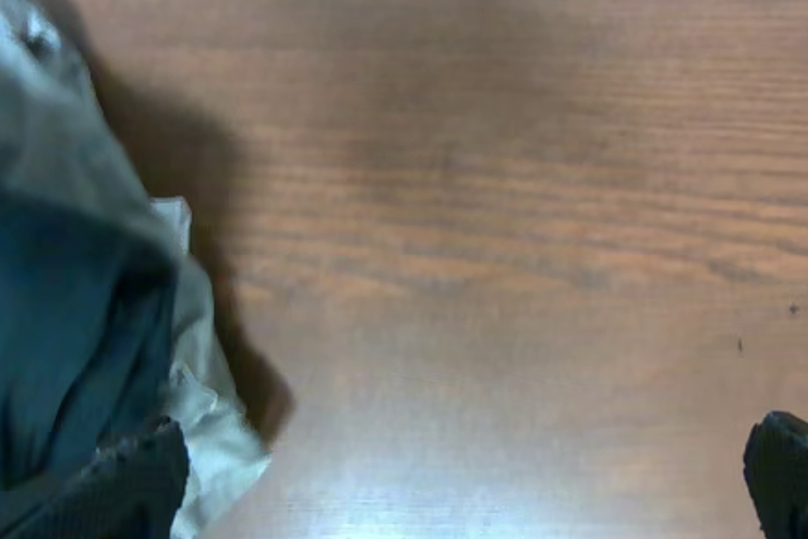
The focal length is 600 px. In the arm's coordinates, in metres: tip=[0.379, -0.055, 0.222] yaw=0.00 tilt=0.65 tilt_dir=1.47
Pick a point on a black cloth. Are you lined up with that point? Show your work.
Black cloth: pixel (24, 294)
Going straight down, the gripper lands at: (432, 375)
Offset right in the image ≈ -0.128 m
Offset up in the image ≈ 0.029 m
Image right, in the arm's axes = (cos(yaw), sin(yaw)) = (cos(0.00), sin(0.00)) = (1.000, 0.000)
Image up, in the arm's axes = (-sin(yaw), cos(yaw)) = (0.000, 1.000)
Move = offset right · image right + offset up · image up = -0.128 · (1.000, 0.000) + 0.029 · (0.000, 1.000) = (-0.128, 0.029) m
Goal = tip + move = (0.379, -0.055) + (-0.128, 0.029) = (0.251, -0.026) m
Distance to move = √((-0.128)² + 0.029²) = 0.131 m
Lined up (within 0.02 m)? 0.131 ≥ 0.02, so no
